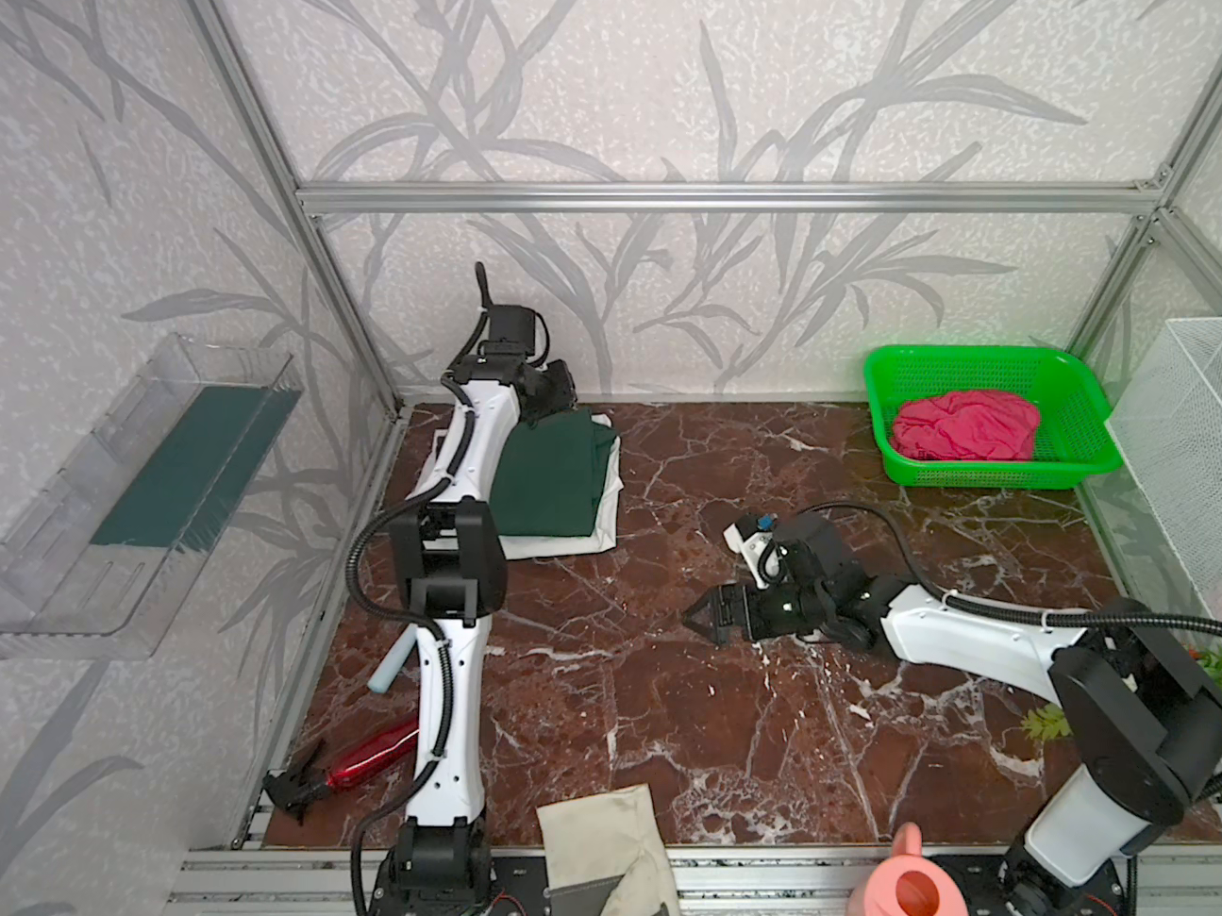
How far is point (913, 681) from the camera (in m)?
0.92
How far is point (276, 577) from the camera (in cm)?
95.4
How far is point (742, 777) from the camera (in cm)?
83.5
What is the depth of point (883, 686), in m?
0.91
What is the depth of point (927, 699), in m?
0.90
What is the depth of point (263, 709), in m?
0.92
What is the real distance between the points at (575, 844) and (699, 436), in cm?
64.4
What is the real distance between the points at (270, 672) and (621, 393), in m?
0.69
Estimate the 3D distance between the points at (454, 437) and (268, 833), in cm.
51.6
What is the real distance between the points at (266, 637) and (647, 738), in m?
0.53
